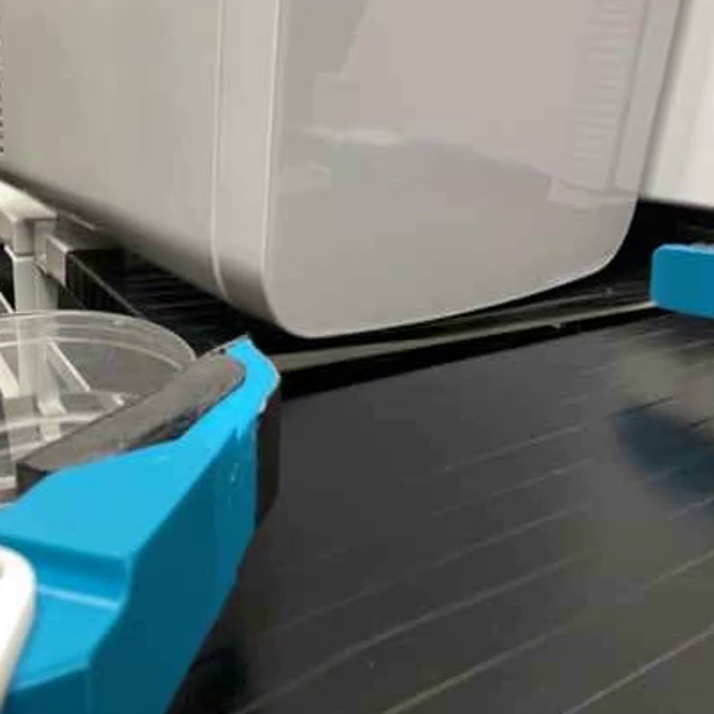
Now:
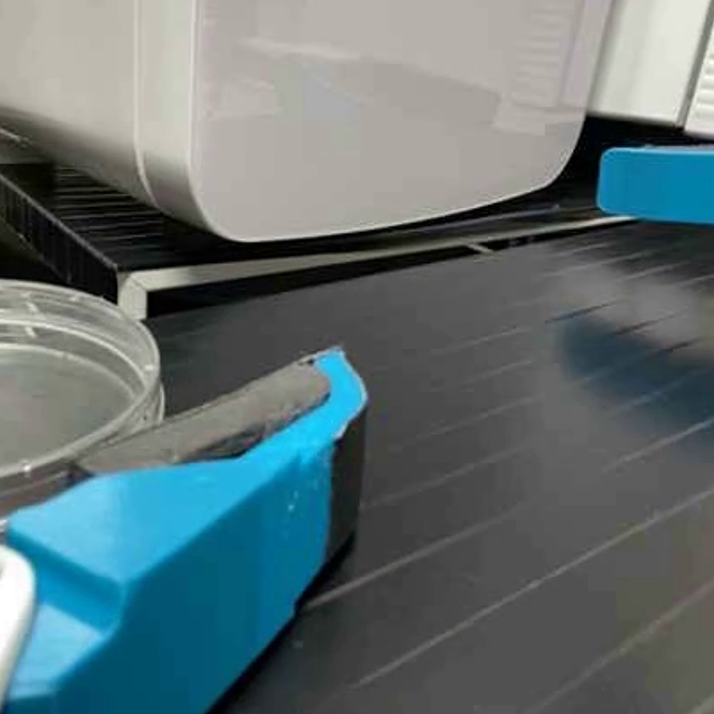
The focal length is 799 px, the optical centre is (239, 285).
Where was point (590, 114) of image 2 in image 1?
[642, 199]
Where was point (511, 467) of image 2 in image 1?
[576, 571]
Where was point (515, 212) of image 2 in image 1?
[570, 297]
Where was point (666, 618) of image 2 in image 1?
out of view
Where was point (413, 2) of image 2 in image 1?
[469, 109]
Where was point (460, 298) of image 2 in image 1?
[520, 390]
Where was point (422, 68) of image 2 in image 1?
[478, 167]
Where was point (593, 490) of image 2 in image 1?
[655, 596]
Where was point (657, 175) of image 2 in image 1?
[712, 270]
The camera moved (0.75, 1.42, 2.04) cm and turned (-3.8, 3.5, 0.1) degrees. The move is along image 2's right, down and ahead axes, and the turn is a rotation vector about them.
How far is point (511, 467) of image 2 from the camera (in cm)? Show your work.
Match in image 1: (576, 571)
Lens distortion: small
With the camera's turn undone = (576, 571) rotated by (3.8, -3.5, -0.1) degrees = (514, 506)
Shift in y = 506 - 467 = 39 px
Pixels from centre = 506 - 285 = 221 px
Depth = (focal length * move down - pixels from centre * move ahead) / shift = (799 * 1.42 - 221 * 2.04) / 39 = (1134.58 - 450.84) / 39 = 683.74 / 39 = 17.5 cm
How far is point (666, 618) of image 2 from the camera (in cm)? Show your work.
Match in image 1: out of view, so can't triangulate
Depth by eye ~ 13.9 cm
